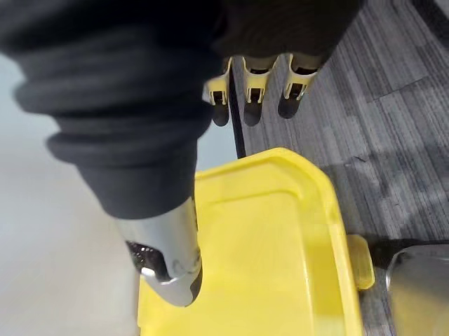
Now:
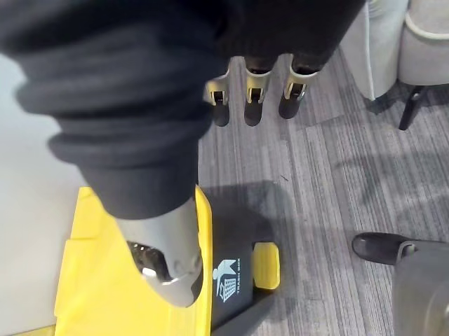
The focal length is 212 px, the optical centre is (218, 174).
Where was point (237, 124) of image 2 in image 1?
hidden
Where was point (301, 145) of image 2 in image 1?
[376, 118]
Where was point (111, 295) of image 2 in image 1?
[208, 299]
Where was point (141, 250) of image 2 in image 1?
on the gripper
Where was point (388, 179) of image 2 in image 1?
out of view
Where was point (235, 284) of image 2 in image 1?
hidden
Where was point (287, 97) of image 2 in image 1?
on the gripper
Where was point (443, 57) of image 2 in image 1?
out of view
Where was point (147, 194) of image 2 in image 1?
on the gripper
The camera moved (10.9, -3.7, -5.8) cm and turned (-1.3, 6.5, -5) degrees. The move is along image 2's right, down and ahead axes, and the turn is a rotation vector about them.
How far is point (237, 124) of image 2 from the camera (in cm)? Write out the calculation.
Match in image 1: hidden, so can't triangulate
Estimated depth ≈ 83.2 cm
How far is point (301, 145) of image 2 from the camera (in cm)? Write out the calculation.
Match in image 1: (376, 118)
Lens distortion: small
Without the rotation = (376, 118) rotated by (1.3, -6.5, 5) degrees = (346, 129)
Shift in x = 346 - 301 = 45 px
Pixels from centre = 346 - 218 = 128 px
Depth = (focal length * move right - pixels from centre * move ahead) / shift = (212 * 10.9 - 128 * (-5.8)) / 45 = (2310.8 - (-742.4)) / 45 = 3053.2 / 45 = 67.8 cm
